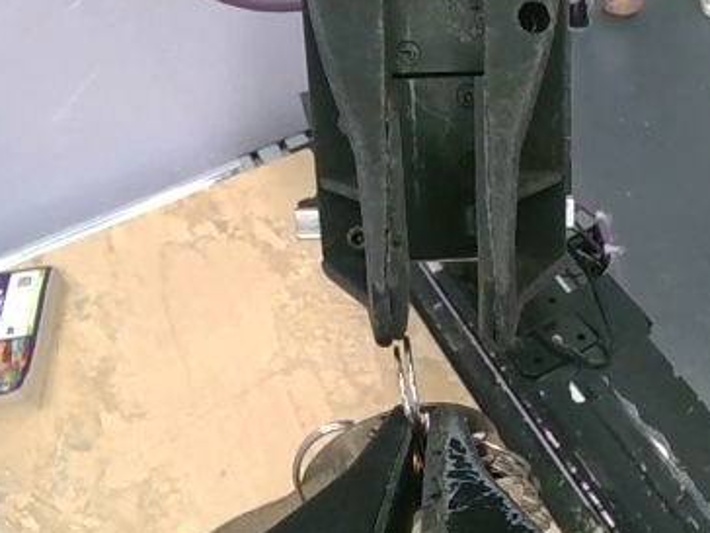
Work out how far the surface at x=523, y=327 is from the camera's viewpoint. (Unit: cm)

57.8 cm.

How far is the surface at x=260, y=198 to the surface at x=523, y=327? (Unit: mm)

285 mm.

